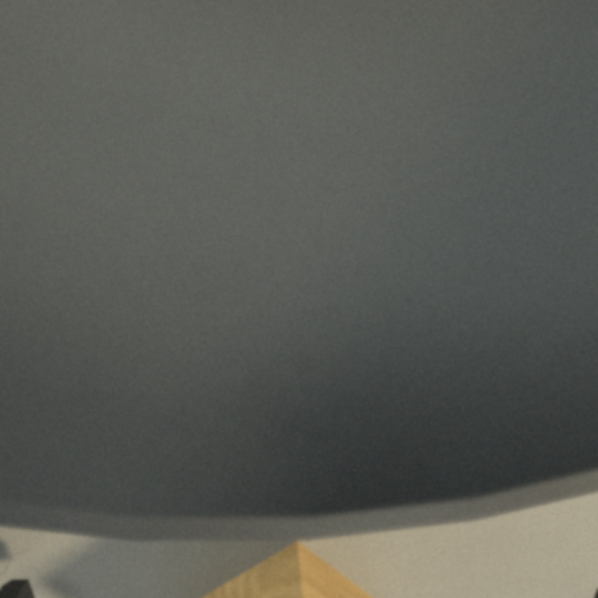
1. Tell me the distance from the viewpoint to the surface at (339, 551). In inches, please. Digits only.
4.4
2. whats closer to the camera the surface at (204, 230) or the surface at (35, 577)
surface at (204, 230)
3. Which has the lower depth value, the surface at (583, 594) or the surface at (386, 384)?
surface at (386, 384)
4. What's the distance between the surface at (197, 578) and the surface at (35, 577)? In inches, please. Digits only.
1.3
5. How far back from the lens is the surface at (197, 578)? In inches, please. Digits only.
4.4
